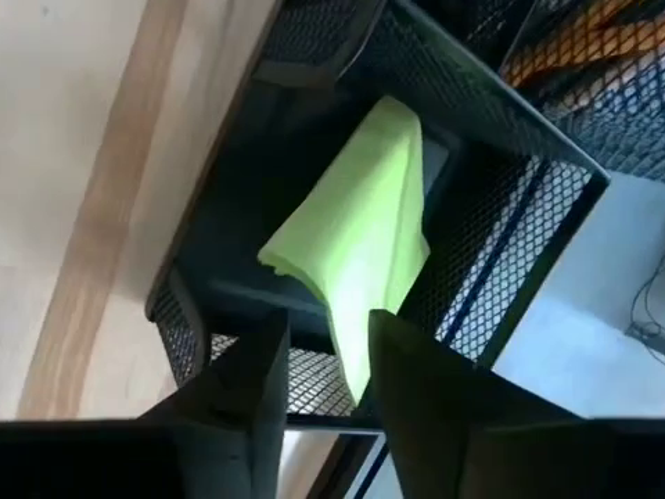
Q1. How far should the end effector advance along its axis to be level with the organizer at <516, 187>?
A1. Estimated 0.076 metres.

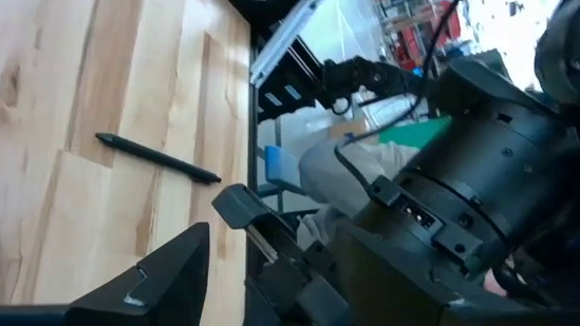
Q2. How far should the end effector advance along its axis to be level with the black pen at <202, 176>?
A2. Estimated 0.234 metres.

